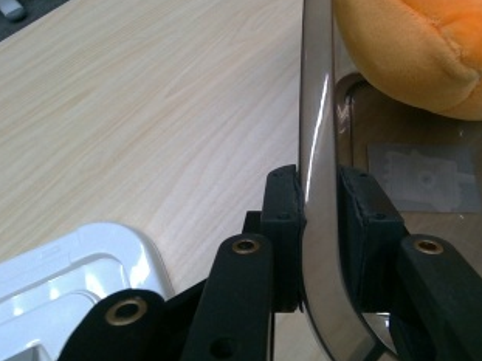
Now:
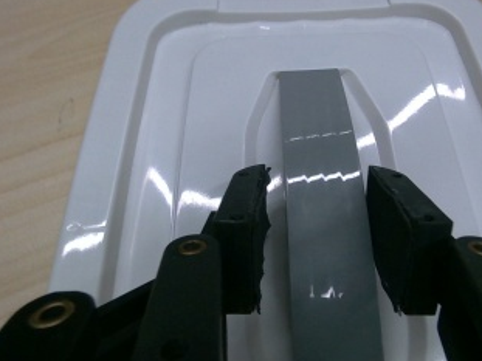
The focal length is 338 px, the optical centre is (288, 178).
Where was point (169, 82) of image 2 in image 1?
out of view
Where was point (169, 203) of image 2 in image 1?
out of view
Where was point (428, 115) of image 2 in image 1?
hidden
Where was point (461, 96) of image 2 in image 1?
hidden
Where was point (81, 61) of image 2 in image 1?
out of view
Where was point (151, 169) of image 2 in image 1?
out of view
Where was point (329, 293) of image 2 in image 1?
out of view
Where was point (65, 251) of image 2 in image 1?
out of view
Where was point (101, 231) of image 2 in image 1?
out of view
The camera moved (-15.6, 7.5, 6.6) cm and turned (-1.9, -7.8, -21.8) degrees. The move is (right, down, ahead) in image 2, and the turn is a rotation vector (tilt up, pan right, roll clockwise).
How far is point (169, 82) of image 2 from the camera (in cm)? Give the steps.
Same point in image 1: out of view, so can't triangulate
Depth by eye ≈ 14.4 cm
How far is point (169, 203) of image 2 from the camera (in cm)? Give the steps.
Same point in image 1: out of view, so can't triangulate
Depth by eye ≈ 12.3 cm
